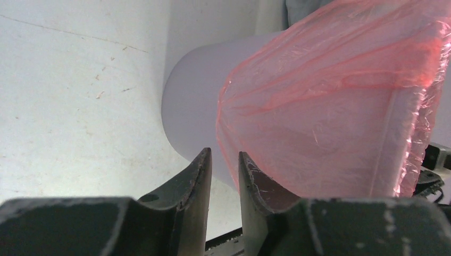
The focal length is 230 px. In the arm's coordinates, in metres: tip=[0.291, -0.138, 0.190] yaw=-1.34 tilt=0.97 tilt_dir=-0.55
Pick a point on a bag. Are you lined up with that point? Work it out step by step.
Bag: pixel (322, 101)
Where the gripper would land if lowered vertically: (115, 117)
Gap right in the image ≈ 0.041 m
Gap up in the image ≈ 0.036 m
Image right, in the arm's axes = (cos(yaw), sin(yaw)) = (cos(-1.34), sin(-1.34)) = (0.229, -0.973)
Image up, in the arm's axes = (-sin(yaw), cos(yaw)) = (0.973, 0.229)
Move = gap right × image right + gap up × image up = 0.041 × (0.229, -0.973) + 0.036 × (0.973, 0.229) = (0.044, -0.032) m
Goal = tip + move = (0.291, -0.138) + (0.044, -0.032) = (0.335, -0.170) m
Length of the move = √(0.044² + (-0.032)²) = 0.054 m
Lined up (within 0.02 m)? 0.054 ≥ 0.02, so no
